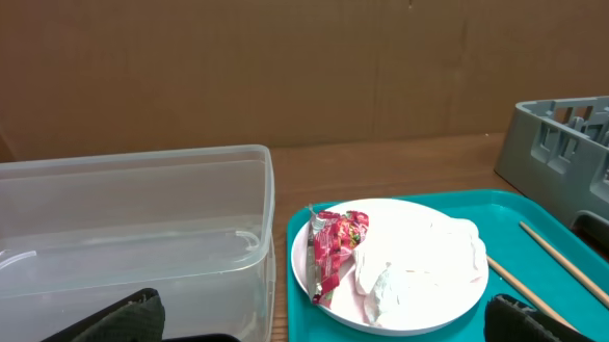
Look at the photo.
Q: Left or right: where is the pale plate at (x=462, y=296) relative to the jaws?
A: Right.
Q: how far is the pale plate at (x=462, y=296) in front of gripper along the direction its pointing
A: 149 millimeters.
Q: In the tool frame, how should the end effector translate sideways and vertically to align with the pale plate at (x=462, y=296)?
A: Right 118 millimeters / down 140 millimeters.
